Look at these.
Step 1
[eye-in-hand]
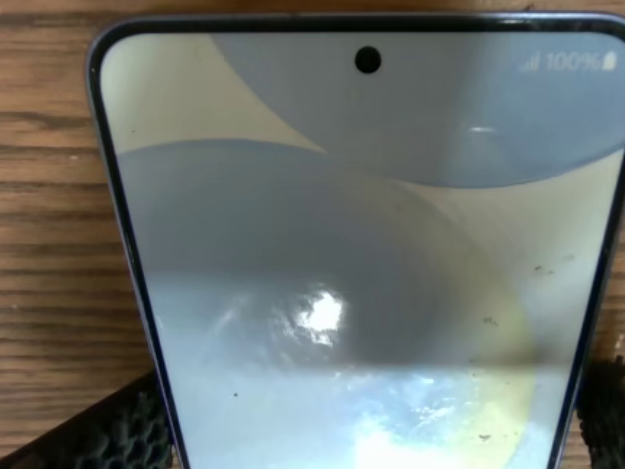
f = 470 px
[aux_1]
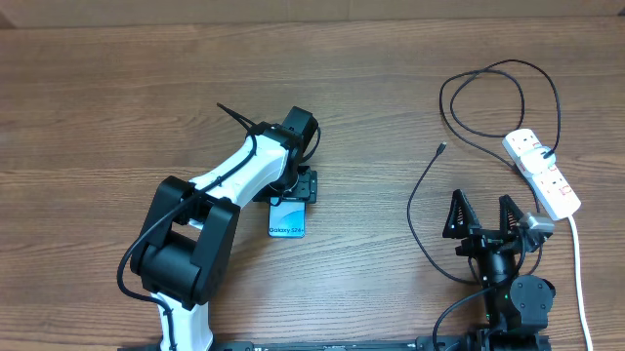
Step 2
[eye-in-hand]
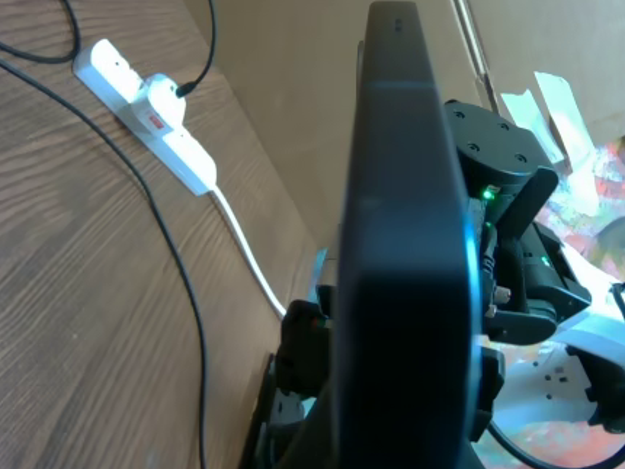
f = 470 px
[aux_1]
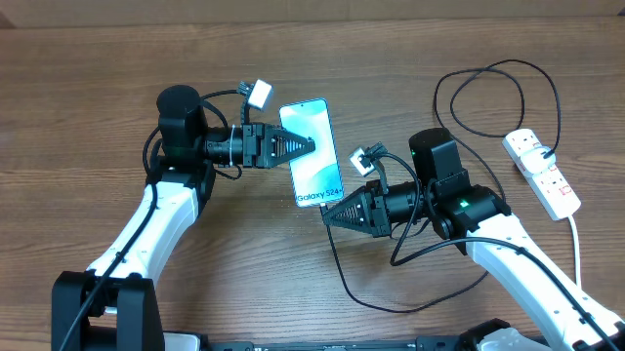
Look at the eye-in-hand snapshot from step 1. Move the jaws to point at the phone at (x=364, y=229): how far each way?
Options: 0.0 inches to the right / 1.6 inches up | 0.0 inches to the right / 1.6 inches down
0.0 inches to the right / 1.6 inches up
